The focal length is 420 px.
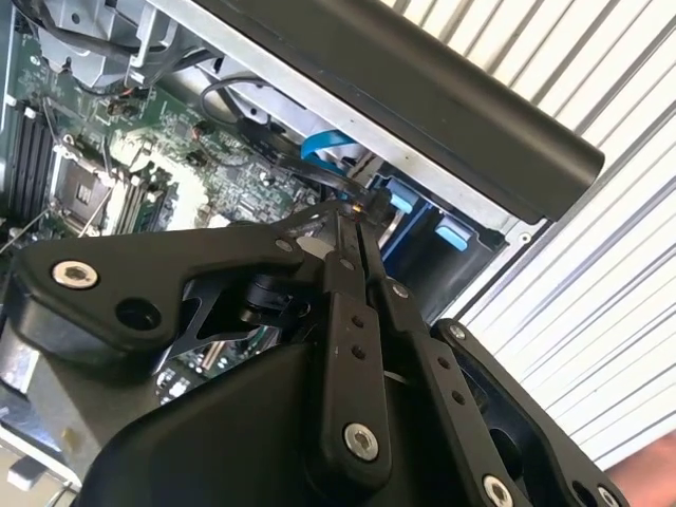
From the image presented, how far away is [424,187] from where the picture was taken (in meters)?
0.19

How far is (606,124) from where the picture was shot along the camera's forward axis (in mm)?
295

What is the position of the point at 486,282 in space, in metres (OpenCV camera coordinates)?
(0.069, 0.014, 0.193)

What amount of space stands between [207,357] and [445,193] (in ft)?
1.21

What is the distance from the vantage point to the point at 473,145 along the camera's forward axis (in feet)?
0.55

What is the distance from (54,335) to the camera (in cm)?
6.5

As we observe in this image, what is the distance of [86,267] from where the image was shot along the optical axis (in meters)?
0.07

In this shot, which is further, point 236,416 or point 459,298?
point 459,298

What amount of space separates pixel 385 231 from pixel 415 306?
9.6 cm

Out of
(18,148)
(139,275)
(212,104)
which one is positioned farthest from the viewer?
(18,148)

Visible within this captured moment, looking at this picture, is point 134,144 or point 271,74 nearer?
point 271,74

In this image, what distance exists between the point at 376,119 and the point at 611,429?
40.8 centimetres

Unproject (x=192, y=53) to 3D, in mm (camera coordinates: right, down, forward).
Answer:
(-82, -113, 236)

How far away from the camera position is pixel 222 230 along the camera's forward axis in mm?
104

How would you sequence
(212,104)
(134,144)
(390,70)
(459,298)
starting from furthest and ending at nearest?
(134,144), (212,104), (459,298), (390,70)

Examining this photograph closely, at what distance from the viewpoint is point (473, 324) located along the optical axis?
1.310 ft

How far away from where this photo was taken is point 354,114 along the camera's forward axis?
0.573ft

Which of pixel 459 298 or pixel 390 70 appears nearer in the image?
pixel 390 70

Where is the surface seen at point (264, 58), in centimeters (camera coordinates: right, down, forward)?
(-3.0, -8.1, 17.5)

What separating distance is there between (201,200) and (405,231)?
0.728 feet

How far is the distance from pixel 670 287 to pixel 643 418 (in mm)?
142

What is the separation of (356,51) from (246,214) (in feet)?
0.79

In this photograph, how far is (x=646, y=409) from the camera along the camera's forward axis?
382 millimetres
